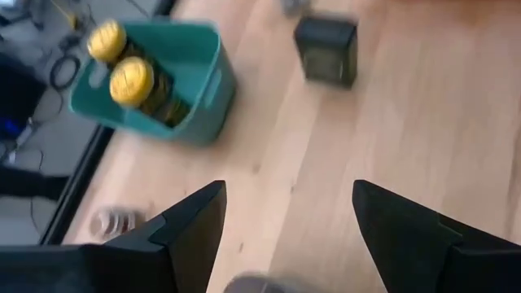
In the gripper's camera frame: up or down to point at the yellow-topped jar at x=142, y=85?

up

What is the remaining forward travel for the fingers to reach the teal tray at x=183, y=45?

28.5 cm

Tell me whether the jaws would still fall short of the yellow-topped jar at x=142, y=85 once pushed 30 cm along their axis.

no

